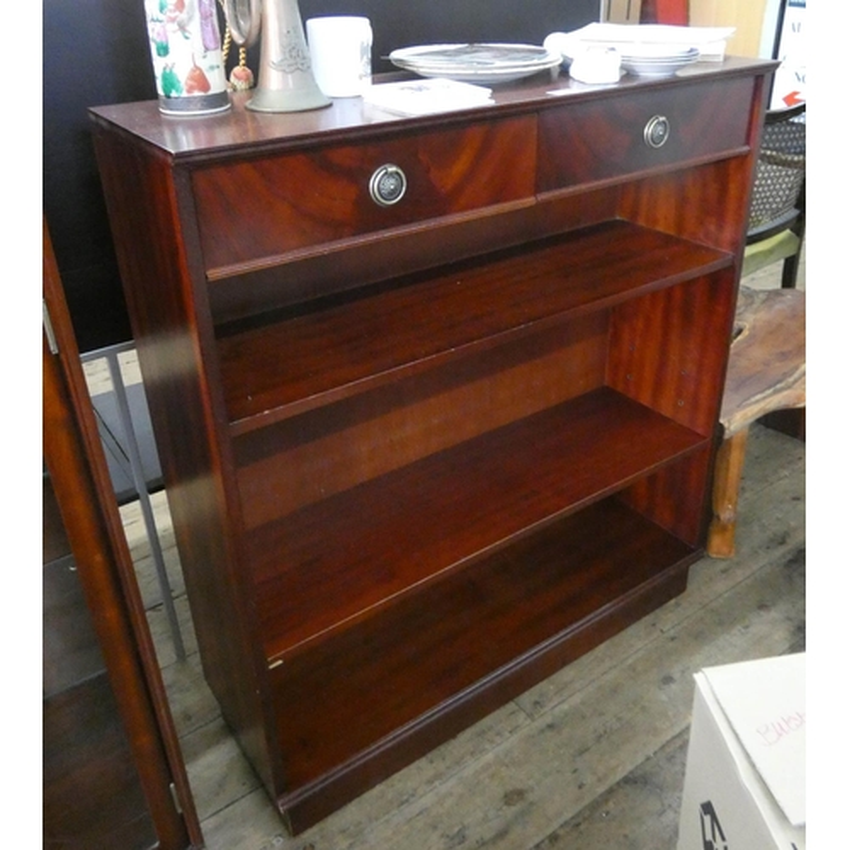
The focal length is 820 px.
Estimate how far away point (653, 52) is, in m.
1.161
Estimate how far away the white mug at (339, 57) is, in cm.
103.7
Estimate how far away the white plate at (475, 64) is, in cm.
112.5
